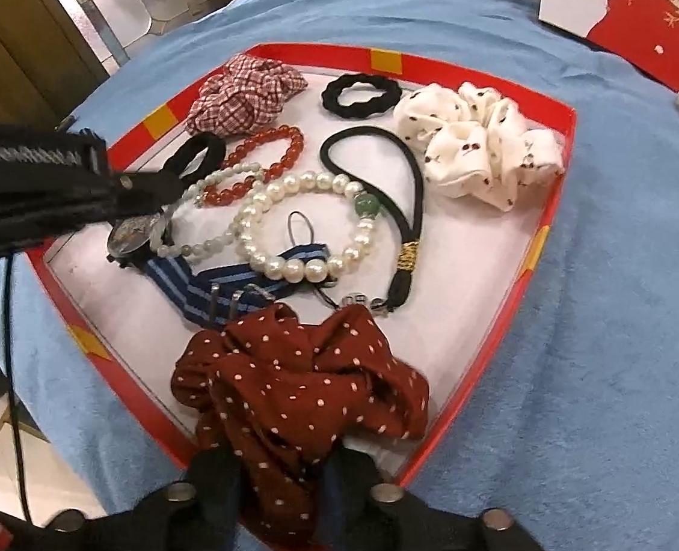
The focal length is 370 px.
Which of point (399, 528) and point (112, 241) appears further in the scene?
point (112, 241)

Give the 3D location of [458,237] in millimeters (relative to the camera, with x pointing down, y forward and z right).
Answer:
(-18, 162, 54)

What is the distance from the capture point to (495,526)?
6.1cm

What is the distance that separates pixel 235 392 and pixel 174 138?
0.758 ft

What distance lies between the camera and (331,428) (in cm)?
9.3

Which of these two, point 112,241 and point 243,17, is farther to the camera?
point 243,17

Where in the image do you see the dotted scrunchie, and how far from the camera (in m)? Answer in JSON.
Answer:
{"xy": [303, 386], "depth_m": 0.099}

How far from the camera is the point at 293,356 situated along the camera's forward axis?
107 mm

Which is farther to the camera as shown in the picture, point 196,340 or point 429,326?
point 429,326

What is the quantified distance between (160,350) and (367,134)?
0.163m

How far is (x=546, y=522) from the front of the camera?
0.314ft

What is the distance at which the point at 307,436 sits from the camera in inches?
3.53

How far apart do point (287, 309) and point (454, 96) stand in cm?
14.9

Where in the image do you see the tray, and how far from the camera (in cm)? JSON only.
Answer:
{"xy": [465, 261], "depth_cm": 15.5}

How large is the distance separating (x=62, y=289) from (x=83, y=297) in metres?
0.020

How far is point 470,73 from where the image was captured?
0.670 ft

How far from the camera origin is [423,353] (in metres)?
0.135

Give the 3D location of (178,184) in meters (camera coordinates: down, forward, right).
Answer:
(-0.047, 0.167, -0.078)

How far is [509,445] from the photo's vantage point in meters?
0.115
